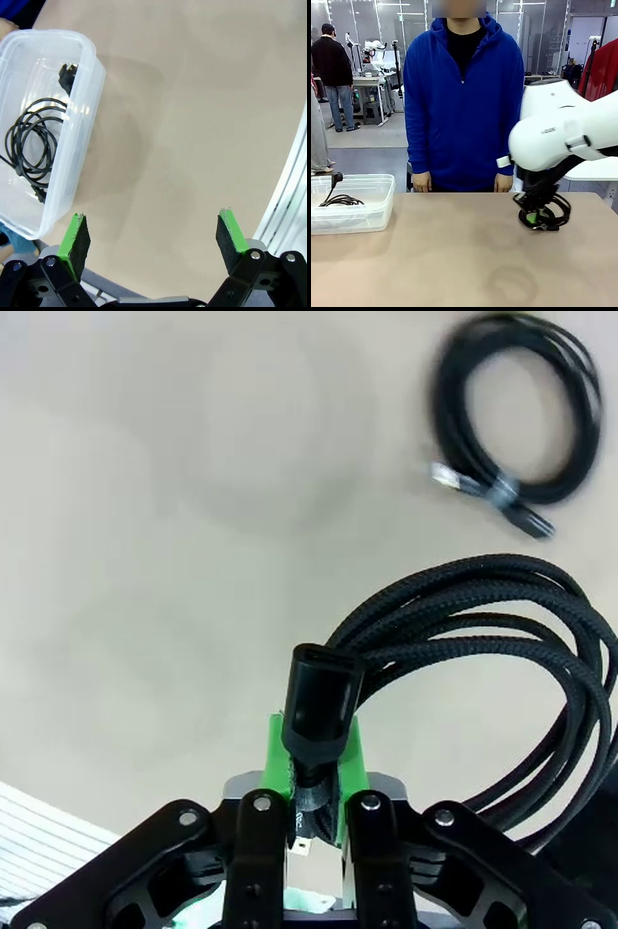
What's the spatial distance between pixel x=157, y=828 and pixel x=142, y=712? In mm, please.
222
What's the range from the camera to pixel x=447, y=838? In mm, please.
91
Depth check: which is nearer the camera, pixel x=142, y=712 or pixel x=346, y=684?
pixel x=346, y=684
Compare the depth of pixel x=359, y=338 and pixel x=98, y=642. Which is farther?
pixel x=98, y=642
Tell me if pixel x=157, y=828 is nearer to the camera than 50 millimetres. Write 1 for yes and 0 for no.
0
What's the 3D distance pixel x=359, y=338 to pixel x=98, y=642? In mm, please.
243
